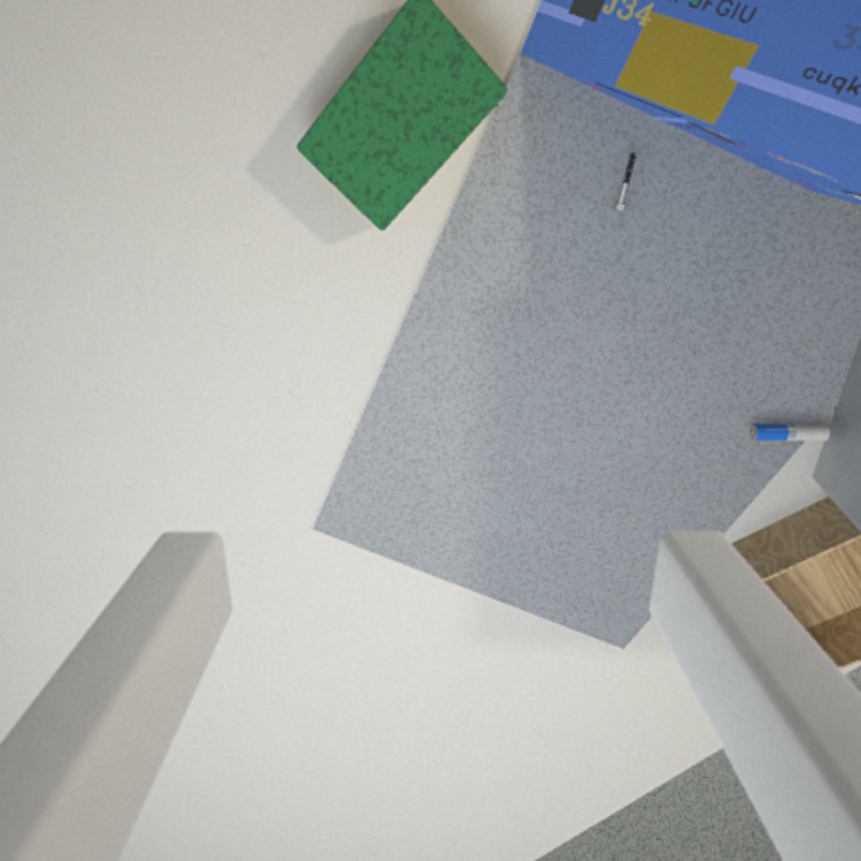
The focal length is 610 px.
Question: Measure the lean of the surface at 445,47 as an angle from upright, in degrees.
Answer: 90 deg

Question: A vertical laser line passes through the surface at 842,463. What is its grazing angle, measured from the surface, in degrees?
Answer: 0 deg

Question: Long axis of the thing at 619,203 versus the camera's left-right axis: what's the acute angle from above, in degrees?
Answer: 82 deg

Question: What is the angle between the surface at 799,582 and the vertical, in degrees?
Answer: 90 deg

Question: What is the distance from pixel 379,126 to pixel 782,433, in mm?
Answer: 300 millimetres

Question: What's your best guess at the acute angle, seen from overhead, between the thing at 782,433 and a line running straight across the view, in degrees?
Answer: 2 deg

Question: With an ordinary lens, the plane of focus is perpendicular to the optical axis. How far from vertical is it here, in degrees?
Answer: 61 deg

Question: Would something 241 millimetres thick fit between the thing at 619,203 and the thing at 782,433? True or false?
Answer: False

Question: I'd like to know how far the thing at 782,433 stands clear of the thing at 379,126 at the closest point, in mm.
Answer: 248 millimetres

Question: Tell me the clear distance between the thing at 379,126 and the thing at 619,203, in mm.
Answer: 72 millimetres

